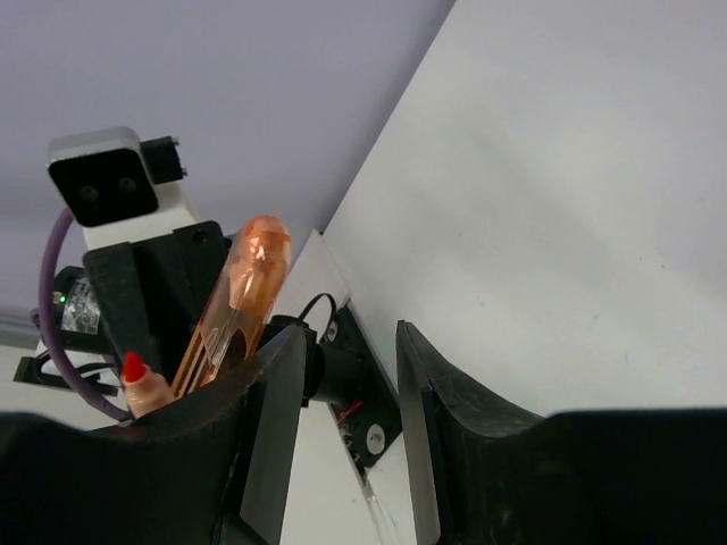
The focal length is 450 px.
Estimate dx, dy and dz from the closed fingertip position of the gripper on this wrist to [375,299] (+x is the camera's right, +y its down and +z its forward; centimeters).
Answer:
(1.7, 0.9, 38.9)

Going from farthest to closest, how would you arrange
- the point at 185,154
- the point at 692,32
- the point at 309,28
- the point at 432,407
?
the point at 185,154, the point at 309,28, the point at 692,32, the point at 432,407

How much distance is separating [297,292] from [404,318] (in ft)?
0.913

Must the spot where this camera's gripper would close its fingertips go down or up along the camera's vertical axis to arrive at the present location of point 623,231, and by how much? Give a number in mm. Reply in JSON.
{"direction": "up", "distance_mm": 51}

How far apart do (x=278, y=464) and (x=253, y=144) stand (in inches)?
23.18

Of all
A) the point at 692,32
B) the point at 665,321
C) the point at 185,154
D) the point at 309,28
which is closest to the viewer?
the point at 665,321

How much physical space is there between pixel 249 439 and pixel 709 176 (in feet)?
1.054

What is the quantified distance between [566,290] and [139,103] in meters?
0.532

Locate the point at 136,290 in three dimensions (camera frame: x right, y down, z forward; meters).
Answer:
(-0.105, 0.007, 0.205)

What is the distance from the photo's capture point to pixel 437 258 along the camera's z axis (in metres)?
0.467

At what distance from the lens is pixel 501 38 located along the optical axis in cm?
47.9

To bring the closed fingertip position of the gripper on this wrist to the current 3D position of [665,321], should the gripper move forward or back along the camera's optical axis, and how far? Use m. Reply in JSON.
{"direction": "forward", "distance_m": 0.127}

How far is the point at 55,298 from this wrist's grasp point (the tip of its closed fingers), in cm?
22.6

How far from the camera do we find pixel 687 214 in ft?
0.926

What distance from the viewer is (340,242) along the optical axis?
2.131 ft

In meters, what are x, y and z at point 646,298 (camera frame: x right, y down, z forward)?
(0.182, 0.014, 0.289)

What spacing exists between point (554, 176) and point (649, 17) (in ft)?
0.441

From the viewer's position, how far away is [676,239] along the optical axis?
0.930 feet

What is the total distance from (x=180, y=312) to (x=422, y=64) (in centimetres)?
51.6

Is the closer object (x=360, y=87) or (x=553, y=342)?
(x=553, y=342)

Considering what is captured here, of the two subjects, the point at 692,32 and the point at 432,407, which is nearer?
the point at 432,407

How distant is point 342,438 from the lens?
1.709 ft

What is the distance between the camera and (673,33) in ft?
1.059

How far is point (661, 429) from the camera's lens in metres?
0.033

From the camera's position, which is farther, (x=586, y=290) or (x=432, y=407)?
(x=586, y=290)

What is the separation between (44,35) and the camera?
0.471 m

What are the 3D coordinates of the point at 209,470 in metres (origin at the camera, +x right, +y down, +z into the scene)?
(-0.021, 0.027, 0.061)
